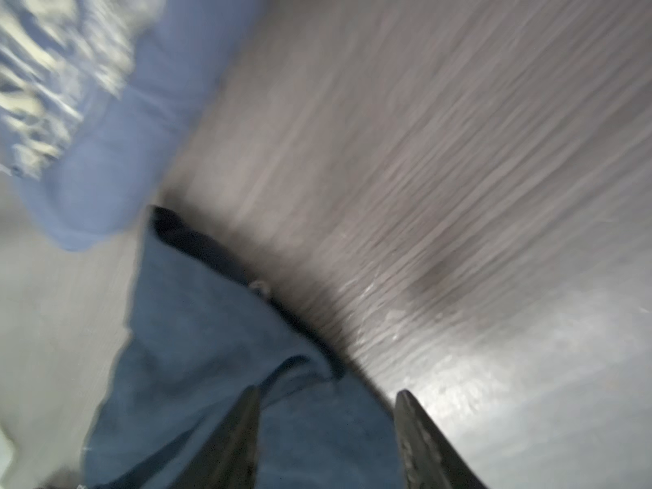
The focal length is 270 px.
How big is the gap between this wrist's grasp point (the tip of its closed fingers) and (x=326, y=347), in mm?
49

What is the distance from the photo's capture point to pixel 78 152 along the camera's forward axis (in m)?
0.147

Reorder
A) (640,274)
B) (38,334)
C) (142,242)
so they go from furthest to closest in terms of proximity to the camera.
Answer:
1. (38,334)
2. (142,242)
3. (640,274)

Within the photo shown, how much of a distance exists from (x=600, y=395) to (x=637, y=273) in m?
0.043

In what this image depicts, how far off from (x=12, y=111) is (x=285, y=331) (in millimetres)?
201

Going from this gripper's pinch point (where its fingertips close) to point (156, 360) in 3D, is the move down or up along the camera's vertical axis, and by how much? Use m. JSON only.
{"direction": "down", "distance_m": 0.023}

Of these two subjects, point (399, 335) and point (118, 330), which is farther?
point (118, 330)

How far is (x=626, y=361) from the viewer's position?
88 millimetres

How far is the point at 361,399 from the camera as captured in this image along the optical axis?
0.451 feet

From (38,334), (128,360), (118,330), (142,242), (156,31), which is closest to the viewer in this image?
(156,31)

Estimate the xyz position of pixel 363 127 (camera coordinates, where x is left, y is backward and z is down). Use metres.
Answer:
(-0.015, -0.110, -0.044)

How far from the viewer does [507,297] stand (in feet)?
0.328

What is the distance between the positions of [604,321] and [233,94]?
17.2 cm

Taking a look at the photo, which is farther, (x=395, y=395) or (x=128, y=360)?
(x=128, y=360)

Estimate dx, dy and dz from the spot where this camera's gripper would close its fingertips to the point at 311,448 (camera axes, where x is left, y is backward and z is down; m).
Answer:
(0.009, -0.063, 0.059)

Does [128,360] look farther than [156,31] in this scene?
Yes

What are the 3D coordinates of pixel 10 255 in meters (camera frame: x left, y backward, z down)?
(0.364, -0.322, 0.011)

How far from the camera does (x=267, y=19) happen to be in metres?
0.118

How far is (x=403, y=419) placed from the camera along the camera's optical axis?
0.087 metres

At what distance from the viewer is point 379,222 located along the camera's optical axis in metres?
0.116

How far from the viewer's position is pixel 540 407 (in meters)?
0.103

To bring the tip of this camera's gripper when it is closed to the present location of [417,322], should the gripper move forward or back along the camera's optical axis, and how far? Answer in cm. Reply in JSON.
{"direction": "forward", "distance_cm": 2.4}

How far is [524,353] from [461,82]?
0.312 ft

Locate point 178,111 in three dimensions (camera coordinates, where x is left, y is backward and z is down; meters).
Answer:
(0.066, -0.124, -0.056)

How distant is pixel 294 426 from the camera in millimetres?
159

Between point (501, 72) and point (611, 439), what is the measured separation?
12.6 centimetres

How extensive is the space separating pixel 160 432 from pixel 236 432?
0.533ft
